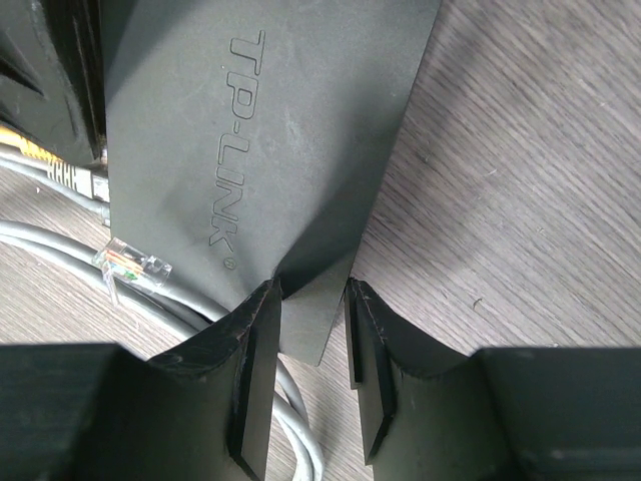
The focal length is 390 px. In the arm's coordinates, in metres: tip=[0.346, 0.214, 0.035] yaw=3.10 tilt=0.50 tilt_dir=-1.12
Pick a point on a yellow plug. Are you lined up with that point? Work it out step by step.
Yellow plug: pixel (7, 140)
Going straight down, the gripper lands at: (314, 287)
Gap right in the image ≈ -0.131 m
Gap up in the image ≈ 0.048 m
Image right, in the arm's axes = (cos(yaw), sin(yaw)) = (cos(3.10), sin(3.10)) = (-0.999, 0.042)
Image up, in the arm's axes = (-sin(yaw), cos(yaw)) = (-0.042, -0.999)
Move = gap right × image right + gap up × image up = -0.131 × (-0.999, 0.042) + 0.048 × (-0.042, -0.999) = (0.129, -0.053) m
New position = tip + move = (0.346, 0.214) + (0.129, -0.053) = (0.475, 0.161) m
Length of the move = √(0.129² + (-0.053)²) = 0.139 m
Lined up (within 0.02 m)? 0.139 ≥ 0.02, so no
